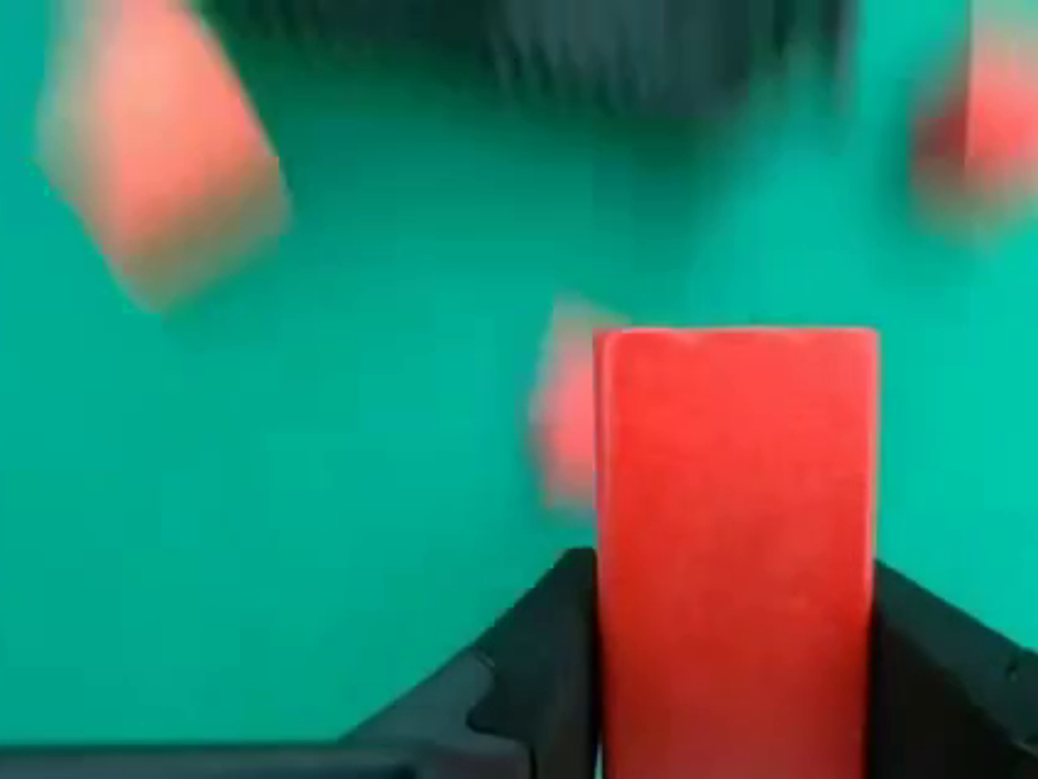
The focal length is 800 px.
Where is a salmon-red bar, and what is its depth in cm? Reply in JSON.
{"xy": [738, 407], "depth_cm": 8.0}
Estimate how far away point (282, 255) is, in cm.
18.1
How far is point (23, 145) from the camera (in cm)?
17.2
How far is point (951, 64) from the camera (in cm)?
25.1
